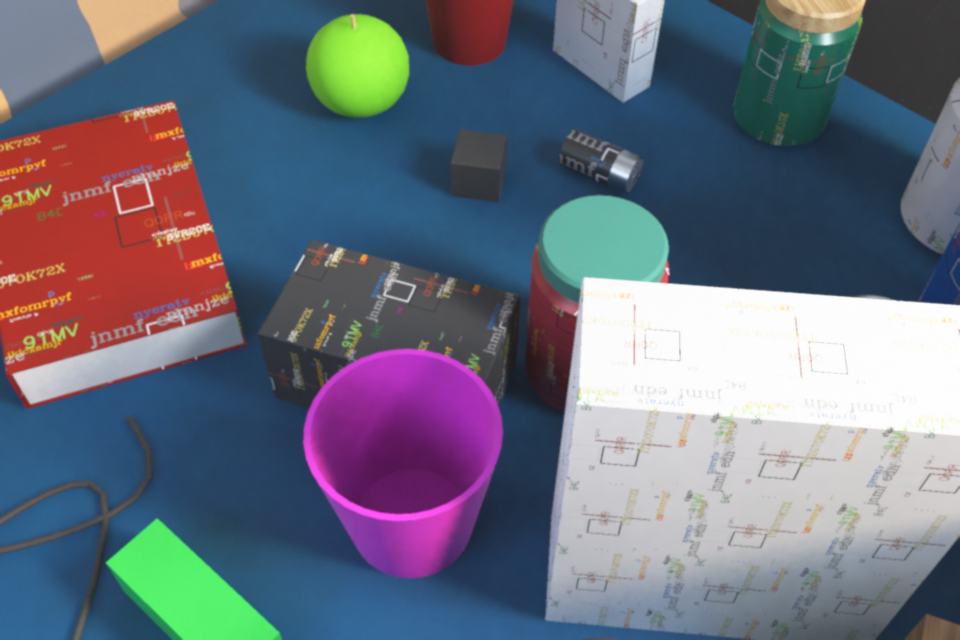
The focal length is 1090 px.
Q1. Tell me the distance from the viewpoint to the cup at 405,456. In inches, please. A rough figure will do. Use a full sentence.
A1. The z-distance from the camera to the cup at 405,456 is 23 inches.

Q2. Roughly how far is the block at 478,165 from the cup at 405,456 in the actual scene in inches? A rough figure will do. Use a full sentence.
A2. The actual distance between the block at 478,165 and the cup at 405,456 is close to 8 inches.

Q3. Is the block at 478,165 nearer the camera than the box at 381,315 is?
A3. no

